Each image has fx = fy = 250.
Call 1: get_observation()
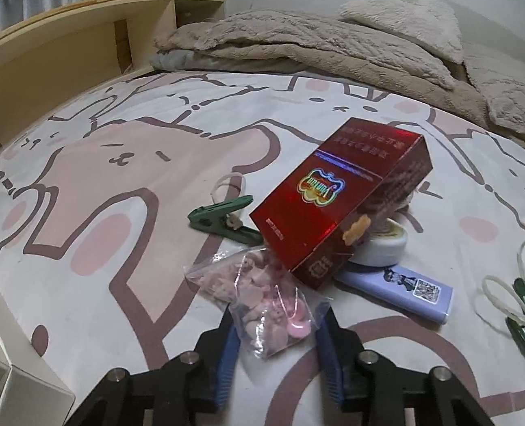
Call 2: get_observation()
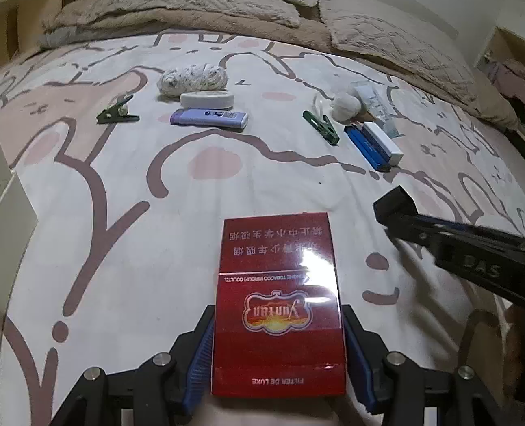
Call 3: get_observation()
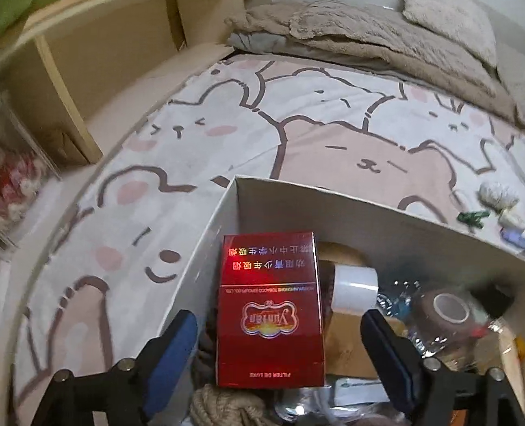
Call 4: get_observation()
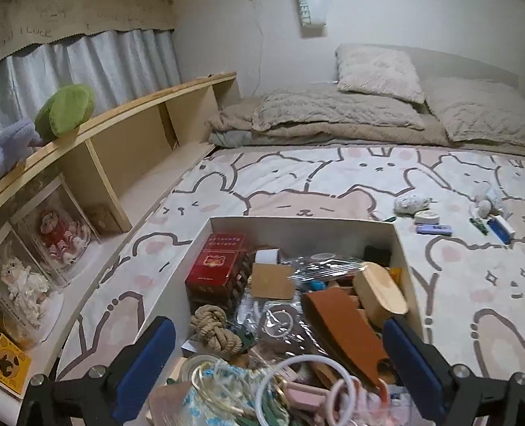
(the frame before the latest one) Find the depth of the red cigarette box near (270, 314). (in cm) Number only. 11.9
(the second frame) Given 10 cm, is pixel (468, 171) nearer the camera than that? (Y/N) N
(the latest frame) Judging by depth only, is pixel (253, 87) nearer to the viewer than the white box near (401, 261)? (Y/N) N
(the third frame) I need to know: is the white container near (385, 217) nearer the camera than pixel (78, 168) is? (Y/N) Y
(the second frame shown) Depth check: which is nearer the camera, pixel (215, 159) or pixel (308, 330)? pixel (308, 330)
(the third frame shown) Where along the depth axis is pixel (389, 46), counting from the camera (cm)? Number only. 52.2
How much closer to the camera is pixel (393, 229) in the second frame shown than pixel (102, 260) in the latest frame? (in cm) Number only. 29.9
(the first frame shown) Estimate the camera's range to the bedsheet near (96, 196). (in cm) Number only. 19.9
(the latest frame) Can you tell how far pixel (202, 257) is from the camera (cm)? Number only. 31.5
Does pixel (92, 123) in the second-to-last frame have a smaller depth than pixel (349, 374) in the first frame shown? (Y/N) N
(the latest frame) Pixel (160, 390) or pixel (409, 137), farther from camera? pixel (409, 137)
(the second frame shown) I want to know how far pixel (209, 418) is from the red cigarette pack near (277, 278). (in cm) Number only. 7.5
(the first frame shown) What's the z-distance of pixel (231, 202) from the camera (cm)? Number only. 14.9
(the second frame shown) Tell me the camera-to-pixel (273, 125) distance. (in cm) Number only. 24.5
